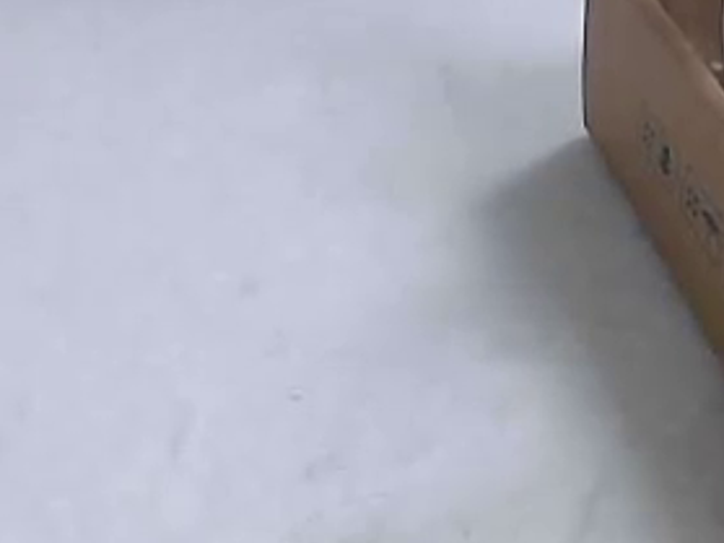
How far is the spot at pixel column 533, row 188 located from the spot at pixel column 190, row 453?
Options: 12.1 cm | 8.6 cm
12.1 cm
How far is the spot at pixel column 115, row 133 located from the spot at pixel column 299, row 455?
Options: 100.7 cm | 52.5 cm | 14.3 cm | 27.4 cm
14.3 cm
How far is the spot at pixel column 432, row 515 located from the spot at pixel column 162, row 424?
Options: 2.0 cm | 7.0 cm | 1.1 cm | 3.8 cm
7.0 cm
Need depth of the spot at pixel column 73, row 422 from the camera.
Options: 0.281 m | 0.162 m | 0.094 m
0.281 m
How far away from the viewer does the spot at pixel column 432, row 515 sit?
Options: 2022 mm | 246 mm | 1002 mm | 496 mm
246 mm
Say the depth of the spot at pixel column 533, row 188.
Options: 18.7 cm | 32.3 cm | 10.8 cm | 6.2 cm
32.3 cm
